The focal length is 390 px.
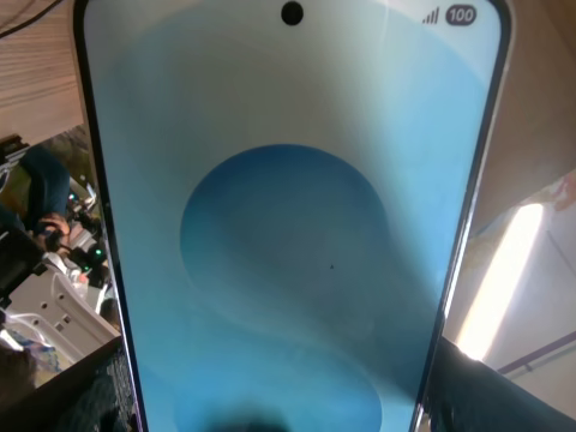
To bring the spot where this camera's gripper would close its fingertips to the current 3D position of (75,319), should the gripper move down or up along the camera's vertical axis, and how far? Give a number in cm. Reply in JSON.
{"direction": "down", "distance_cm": 7.9}

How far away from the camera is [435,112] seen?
0.070 m

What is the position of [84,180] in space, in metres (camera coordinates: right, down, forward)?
(-1.208, -0.210, 2.279)

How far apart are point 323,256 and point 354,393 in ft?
0.129

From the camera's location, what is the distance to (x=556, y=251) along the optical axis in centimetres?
271.3

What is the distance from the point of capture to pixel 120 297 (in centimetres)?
8.6

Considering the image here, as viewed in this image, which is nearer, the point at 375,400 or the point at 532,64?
the point at 375,400

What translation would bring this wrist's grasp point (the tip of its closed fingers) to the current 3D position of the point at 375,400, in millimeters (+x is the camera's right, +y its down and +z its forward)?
(24, 12, 2)

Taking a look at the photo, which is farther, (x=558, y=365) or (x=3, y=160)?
(x=558, y=365)

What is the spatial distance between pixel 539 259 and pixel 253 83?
3.234 meters

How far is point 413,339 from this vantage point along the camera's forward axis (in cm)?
8.9

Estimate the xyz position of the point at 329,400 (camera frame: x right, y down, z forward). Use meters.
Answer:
(0.010, 0.046, 0.097)

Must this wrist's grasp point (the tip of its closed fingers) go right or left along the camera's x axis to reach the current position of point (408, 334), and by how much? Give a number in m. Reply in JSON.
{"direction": "right", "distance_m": 0.030}

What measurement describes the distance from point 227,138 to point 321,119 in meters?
0.018

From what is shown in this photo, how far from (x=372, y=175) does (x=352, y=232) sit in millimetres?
12

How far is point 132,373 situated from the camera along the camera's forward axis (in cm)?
9.3

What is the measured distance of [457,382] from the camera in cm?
7.8

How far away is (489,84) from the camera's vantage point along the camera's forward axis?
68 mm

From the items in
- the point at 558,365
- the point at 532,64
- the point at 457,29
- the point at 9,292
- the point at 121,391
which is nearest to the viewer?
the point at 457,29

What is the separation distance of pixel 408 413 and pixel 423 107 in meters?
0.074

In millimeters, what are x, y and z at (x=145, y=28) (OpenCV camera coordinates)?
(-24, -32, 66)

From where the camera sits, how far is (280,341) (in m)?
0.090

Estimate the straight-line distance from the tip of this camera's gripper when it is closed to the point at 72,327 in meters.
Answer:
0.403

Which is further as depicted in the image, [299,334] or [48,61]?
[48,61]

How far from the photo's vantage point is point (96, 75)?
2.71 inches

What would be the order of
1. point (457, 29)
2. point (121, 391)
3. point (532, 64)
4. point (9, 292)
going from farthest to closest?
point (532, 64)
point (9, 292)
point (121, 391)
point (457, 29)

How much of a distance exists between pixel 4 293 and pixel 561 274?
312.3 centimetres
